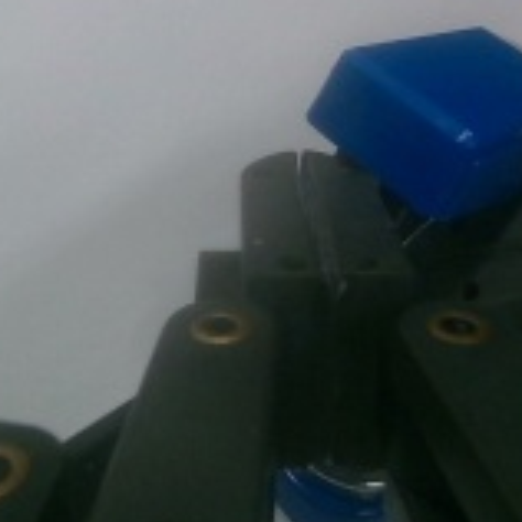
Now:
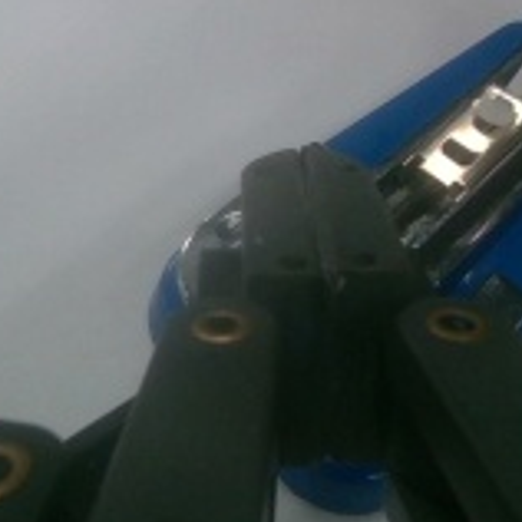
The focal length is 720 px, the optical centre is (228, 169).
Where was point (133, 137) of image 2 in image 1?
[163, 189]
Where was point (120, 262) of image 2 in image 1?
[147, 307]
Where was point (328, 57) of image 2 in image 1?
hidden
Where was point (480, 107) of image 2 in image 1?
moved
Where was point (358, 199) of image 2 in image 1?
on the gripper
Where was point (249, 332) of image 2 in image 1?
on the gripper
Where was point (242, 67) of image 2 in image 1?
[264, 126]
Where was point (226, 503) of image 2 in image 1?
on the gripper
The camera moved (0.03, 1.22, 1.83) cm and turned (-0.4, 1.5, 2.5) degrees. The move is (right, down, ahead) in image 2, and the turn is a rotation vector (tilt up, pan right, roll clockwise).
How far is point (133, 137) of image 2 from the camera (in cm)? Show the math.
Match in image 1: (163, 189)
Lens distortion: small
With the camera's turn undone = (163, 189) rotated by (0.4, -1.5, -2.5) degrees = (145, 187)
Parallax in y = 187 - 137 = 50 px
Pixels from centre = 187 - 169 = 18 px
Depth = (focal length * move down - pixels from centre * move ahead) / parallax = (720 * 1.22 - 18 * 1.83) / 50 = (878.4 - 32.94) / 50 = 845.46 / 50 = 16.9 cm
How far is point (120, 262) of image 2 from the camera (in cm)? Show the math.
Match in image 1: (147, 307)
Lens distortion: small
With the camera's turn undone = (147, 307) rotated by (0.4, -1.5, -2.5) degrees = (134, 306)
Parallax in y = 306 - 262 = 44 px
Pixels from centre = 306 - 169 = 137 px
Depth = (focal length * move down - pixels from centre * move ahead) / parallax = (720 * 1.22 - 137 * 1.83) / 44 = (878.4 - 250.71) / 44 = 627.69 / 44 = 14.3 cm
